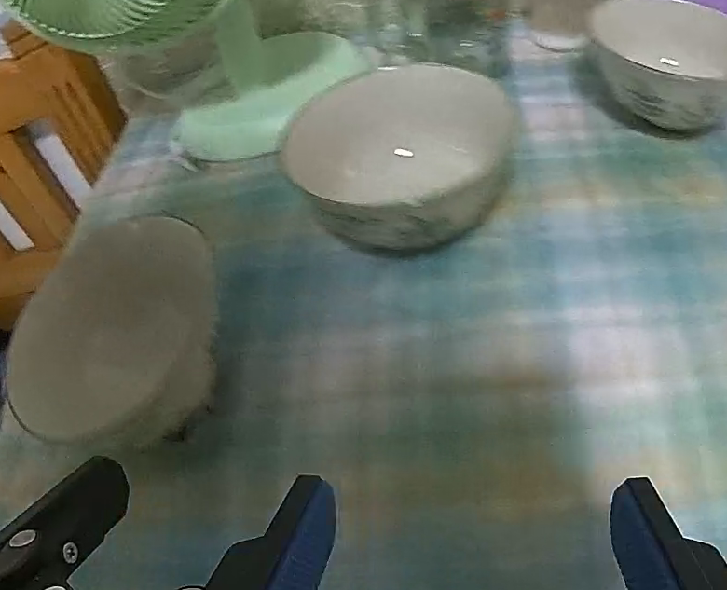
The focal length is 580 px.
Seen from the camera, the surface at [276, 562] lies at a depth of 8.8 centimetres.
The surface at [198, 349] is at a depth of 23.2 centimetres.
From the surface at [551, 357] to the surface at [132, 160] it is 38.3 centimetres.
